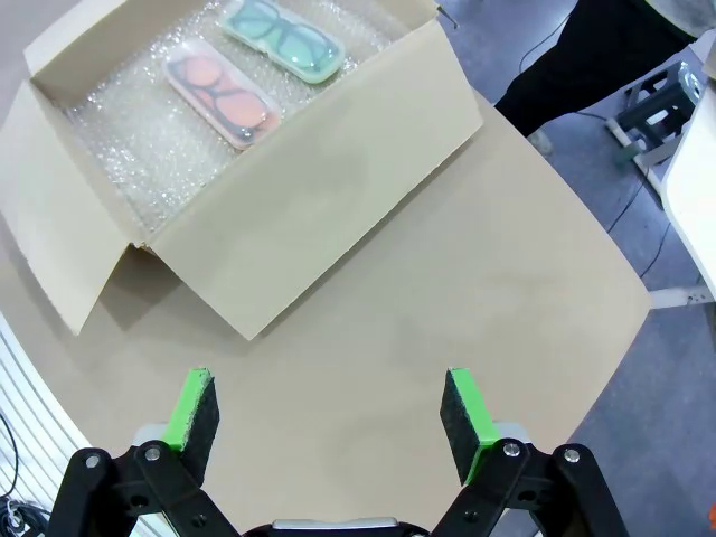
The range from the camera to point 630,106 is 148.0 cm.
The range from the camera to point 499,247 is 42.4 cm.
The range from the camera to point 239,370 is 37.2 cm.
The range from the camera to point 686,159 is 51.3 cm.
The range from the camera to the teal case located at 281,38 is 39.1 cm.
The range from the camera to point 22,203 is 29.1 cm.
